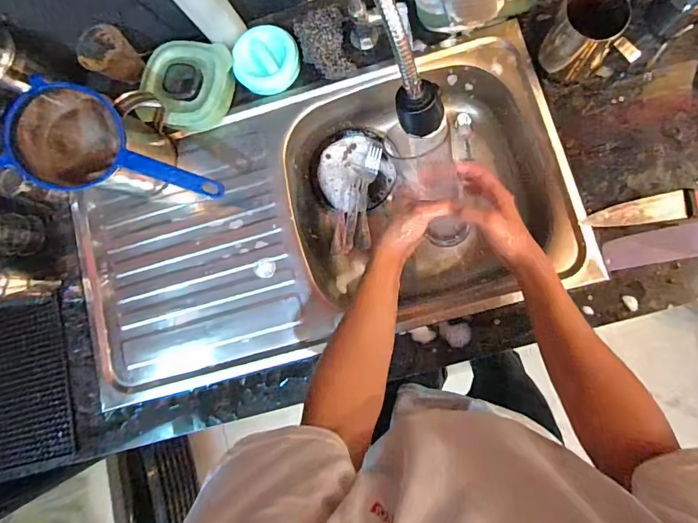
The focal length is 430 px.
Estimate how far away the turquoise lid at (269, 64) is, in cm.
66.8
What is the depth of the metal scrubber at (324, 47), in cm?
65.6
